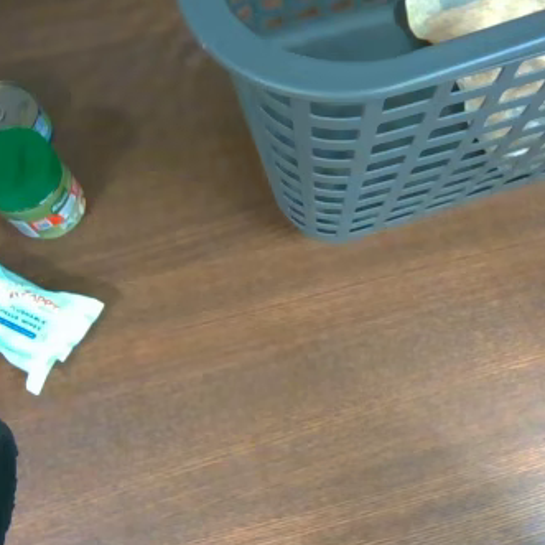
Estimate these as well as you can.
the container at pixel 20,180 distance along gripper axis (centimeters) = 33
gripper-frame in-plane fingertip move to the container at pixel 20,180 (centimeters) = left: 23, then down: 6
